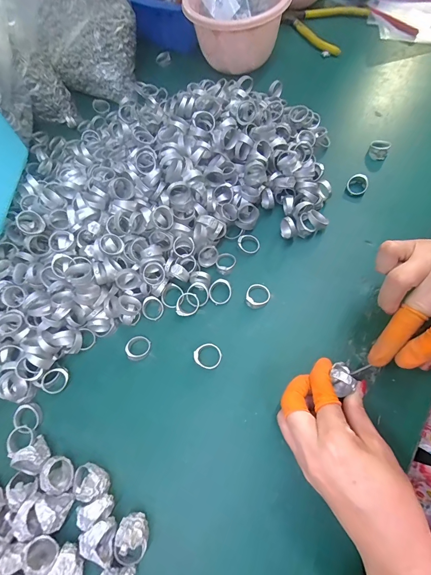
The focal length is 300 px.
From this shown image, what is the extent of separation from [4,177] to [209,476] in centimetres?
35.7

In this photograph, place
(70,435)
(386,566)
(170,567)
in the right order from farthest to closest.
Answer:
(70,435) → (170,567) → (386,566)

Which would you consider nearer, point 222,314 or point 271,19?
point 222,314

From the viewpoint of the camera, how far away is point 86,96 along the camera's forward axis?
477 millimetres

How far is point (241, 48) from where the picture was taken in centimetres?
44.5

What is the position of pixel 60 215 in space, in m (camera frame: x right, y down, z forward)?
(-0.171, -0.080, 0.334)

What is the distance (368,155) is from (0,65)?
49.2cm

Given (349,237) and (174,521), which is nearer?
(174,521)

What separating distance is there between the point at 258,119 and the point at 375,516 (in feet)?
1.334

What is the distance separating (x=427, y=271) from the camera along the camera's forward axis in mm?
224

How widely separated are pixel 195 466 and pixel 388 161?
416mm

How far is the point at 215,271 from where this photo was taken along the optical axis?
0.345 m

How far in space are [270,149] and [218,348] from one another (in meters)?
0.243

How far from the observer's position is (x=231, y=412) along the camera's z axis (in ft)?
0.960

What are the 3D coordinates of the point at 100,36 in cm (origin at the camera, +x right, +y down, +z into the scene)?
(-16.5, -36.1, 42.6)

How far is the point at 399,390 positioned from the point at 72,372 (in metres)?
0.321

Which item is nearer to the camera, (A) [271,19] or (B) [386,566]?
(B) [386,566]

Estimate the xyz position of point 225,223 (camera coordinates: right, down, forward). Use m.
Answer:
(0.011, -0.074, 0.345)

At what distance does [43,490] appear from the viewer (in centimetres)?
26.9

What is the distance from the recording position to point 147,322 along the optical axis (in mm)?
331

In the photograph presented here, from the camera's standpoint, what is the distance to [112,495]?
0.890ft

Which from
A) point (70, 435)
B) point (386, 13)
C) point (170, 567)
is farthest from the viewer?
point (386, 13)

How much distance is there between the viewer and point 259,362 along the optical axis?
30.5 cm
